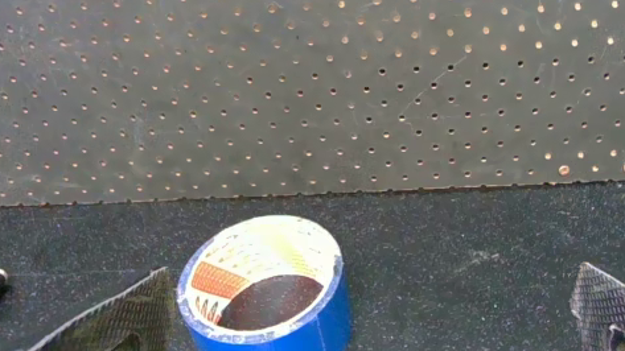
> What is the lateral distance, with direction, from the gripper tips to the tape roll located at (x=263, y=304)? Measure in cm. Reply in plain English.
The off-center distance of the tape roll located at (x=263, y=304) from the gripper centerline is 7.8 centimeters left.
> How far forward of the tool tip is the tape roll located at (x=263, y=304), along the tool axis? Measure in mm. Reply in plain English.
Along the gripper's pointing direction, the tape roll located at (x=263, y=304) lies ahead of the fingertips by 130 millimeters.
